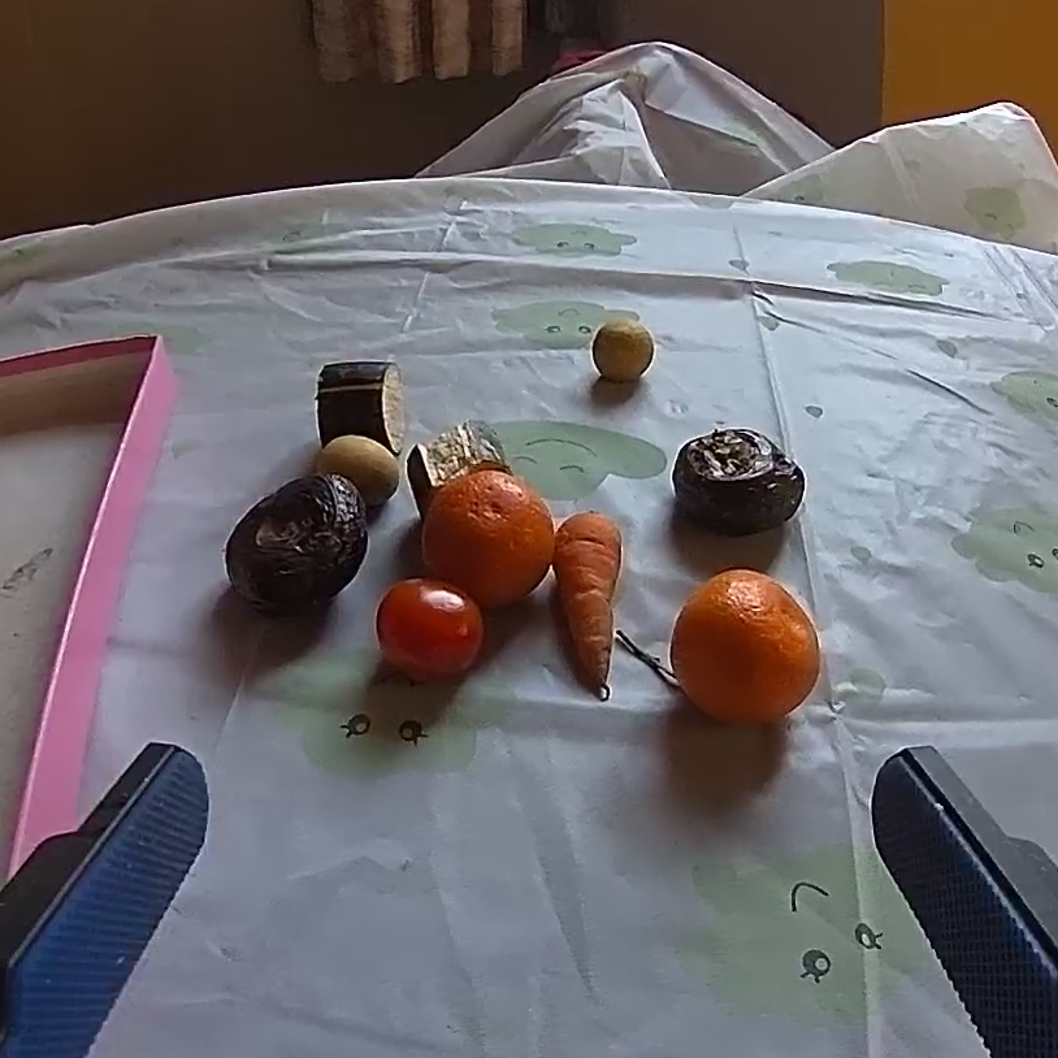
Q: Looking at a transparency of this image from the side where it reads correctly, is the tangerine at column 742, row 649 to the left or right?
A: Right
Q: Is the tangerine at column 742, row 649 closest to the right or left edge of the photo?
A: Right
